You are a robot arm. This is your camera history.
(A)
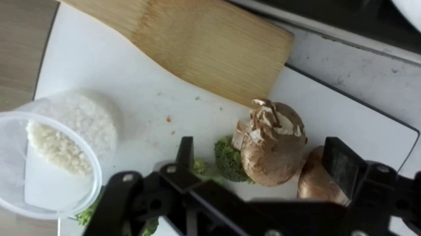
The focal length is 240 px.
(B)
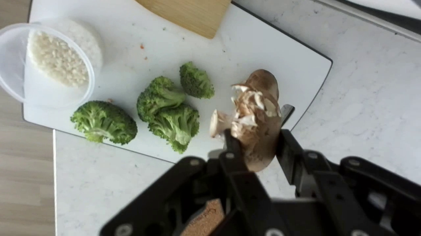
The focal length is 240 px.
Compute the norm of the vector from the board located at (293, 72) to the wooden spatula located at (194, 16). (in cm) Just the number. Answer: 12.9
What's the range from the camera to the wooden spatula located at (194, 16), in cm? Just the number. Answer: 22.3
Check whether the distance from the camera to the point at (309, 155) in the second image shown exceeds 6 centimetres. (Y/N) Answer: Y.
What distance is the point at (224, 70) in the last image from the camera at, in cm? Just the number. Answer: 26.4
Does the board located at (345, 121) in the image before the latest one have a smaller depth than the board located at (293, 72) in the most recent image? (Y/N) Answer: Y.
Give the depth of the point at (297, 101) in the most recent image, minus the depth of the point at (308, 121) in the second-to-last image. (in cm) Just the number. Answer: 10.3
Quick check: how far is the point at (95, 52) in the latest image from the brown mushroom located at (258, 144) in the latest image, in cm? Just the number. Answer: 16.3
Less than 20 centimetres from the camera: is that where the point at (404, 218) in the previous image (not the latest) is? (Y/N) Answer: Y.
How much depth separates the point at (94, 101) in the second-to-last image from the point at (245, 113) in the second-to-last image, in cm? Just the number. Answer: 2.8
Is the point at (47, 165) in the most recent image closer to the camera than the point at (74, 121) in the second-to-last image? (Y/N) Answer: N.
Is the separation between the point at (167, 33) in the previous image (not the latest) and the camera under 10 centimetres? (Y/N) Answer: N.
